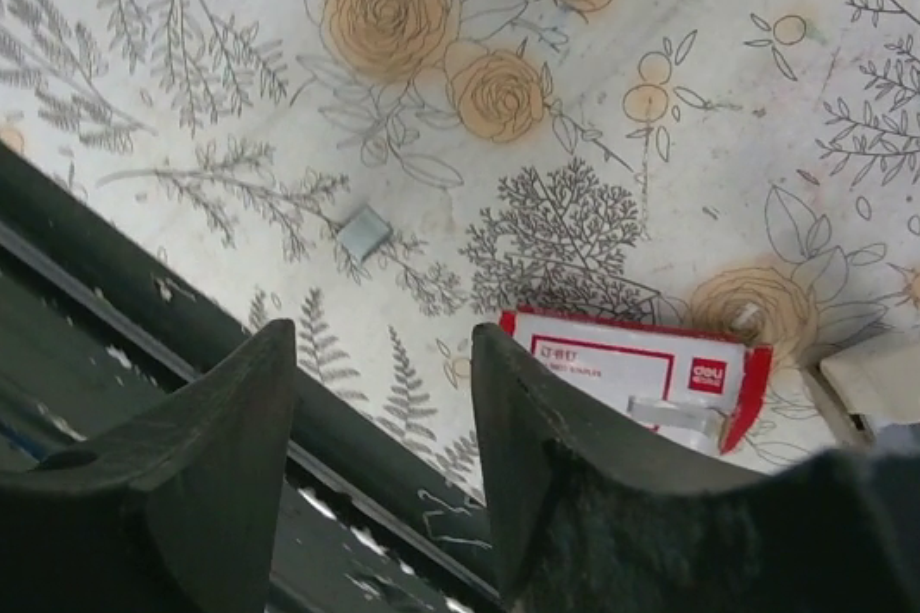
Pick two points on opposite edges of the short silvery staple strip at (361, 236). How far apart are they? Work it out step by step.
Real size ≈ 1.6 cm
Endpoints: (346, 252), (381, 217)
Size in pixels = √((381 − 346)² + (252 − 217)²) = 49 px
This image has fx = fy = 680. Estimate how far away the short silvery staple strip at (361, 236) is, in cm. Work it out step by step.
Distance from the camera = focal length × real size ÷ size in pixels = 680 × 1.6 ÷ 49 = 22.2 cm
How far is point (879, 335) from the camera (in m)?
0.206
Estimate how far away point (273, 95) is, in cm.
21.3
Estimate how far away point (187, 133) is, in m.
0.221
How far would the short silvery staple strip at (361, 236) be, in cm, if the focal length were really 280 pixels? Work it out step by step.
Distance from the camera = focal length × real size ÷ size in pixels = 280 × 1.6 ÷ 49 = 9.1 cm
